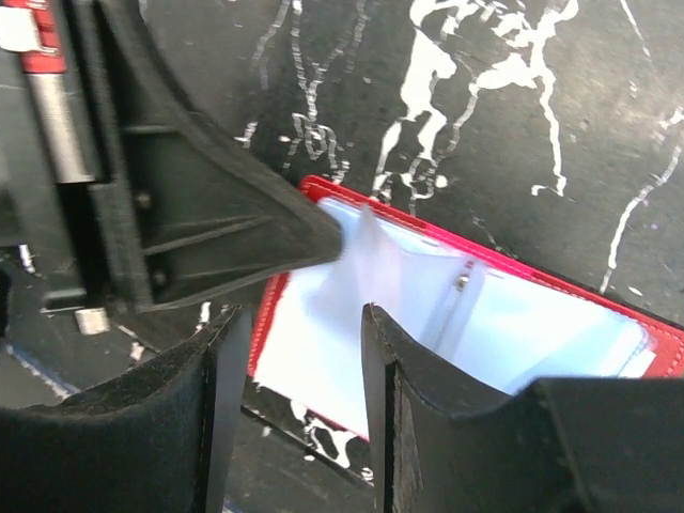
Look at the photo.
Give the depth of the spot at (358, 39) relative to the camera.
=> I'd estimate 7.4 inches.
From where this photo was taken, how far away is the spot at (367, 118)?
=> It's about 7.6 inches away.
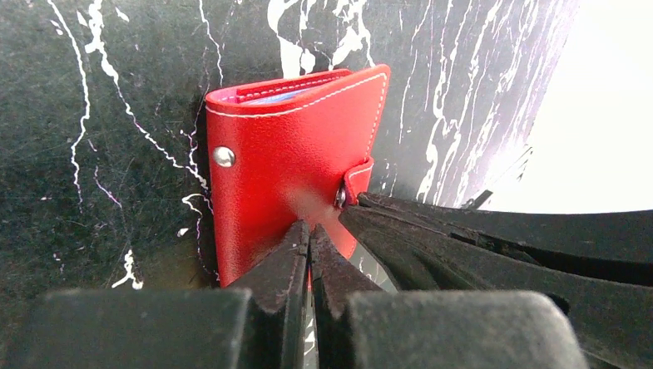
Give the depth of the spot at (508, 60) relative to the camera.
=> I'd estimate 12.9 inches.
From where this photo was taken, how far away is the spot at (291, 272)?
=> It's about 3.6 inches away.
